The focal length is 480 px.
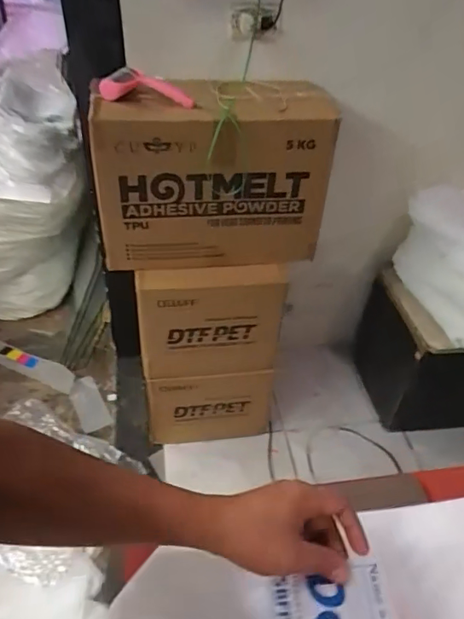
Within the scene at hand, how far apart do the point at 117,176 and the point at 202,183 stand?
182mm

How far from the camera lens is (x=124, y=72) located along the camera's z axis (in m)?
1.00

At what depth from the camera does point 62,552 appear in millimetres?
1313

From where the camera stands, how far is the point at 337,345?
1.90 metres

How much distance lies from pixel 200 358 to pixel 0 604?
819 mm

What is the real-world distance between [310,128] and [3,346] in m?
1.49

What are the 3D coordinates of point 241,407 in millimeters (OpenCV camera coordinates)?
(31, 305, 1500)

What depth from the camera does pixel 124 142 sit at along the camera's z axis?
37.67 inches

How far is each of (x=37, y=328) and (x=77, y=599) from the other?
1.09m

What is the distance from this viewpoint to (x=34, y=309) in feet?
6.61

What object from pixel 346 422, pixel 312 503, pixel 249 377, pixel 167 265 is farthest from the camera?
pixel 346 422

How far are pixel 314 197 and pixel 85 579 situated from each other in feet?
3.82

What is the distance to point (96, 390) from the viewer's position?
1828 millimetres

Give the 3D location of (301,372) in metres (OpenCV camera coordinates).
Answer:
(0.256, 0.231, 1.768)

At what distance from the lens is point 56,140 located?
70.59 inches

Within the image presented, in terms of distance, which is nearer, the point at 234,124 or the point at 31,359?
the point at 234,124

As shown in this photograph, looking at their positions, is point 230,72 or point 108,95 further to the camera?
point 230,72

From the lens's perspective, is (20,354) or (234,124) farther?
(20,354)

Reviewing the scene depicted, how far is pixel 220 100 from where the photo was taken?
3.319 ft

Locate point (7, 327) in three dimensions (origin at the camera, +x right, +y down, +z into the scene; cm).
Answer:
(-95.6, 7.8, 204.3)

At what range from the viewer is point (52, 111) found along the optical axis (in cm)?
197.4

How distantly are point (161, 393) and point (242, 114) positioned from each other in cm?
79.0

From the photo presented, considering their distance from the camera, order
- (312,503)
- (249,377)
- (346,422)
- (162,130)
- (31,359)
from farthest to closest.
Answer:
(31,359), (346,422), (249,377), (162,130), (312,503)
